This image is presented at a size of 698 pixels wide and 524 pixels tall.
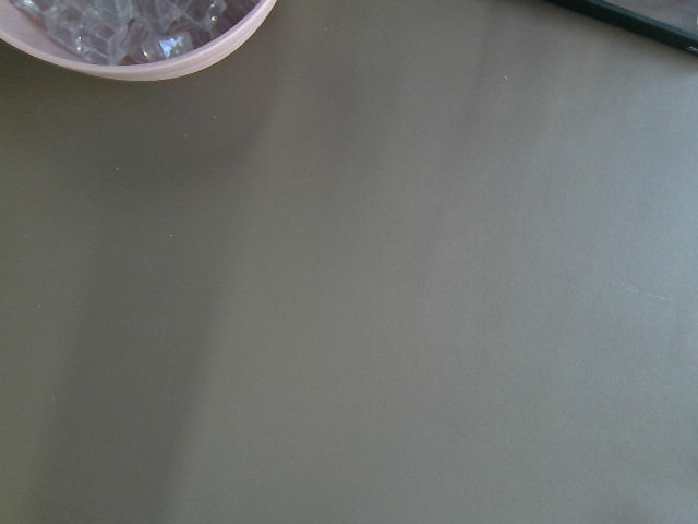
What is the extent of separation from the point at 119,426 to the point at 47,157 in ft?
0.631

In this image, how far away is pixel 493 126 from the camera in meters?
0.374

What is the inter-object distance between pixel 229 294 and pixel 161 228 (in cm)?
6.5

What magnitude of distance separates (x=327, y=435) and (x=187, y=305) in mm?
139

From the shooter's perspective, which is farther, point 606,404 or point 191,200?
point 606,404

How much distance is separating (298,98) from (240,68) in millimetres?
45

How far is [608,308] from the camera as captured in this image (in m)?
0.388

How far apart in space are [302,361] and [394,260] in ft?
0.327

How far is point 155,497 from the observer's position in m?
0.359

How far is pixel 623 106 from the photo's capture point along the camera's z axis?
0.383m

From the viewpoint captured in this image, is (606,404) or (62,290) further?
(606,404)

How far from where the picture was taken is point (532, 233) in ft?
1.246

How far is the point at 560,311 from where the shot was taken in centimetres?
38.4

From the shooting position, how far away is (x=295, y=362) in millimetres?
366

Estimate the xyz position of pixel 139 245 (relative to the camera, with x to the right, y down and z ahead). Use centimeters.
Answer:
(-14.7, -1.1, 35.2)

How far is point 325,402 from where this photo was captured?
1.210 ft

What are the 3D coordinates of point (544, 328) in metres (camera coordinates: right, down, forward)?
(0.148, 0.051, 0.383)

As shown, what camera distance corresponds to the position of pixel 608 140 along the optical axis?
383 mm

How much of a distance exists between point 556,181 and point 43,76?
1.222 feet

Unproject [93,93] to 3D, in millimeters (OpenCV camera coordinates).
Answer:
(-176, -115, 346)

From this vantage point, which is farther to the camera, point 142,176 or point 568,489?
point 568,489
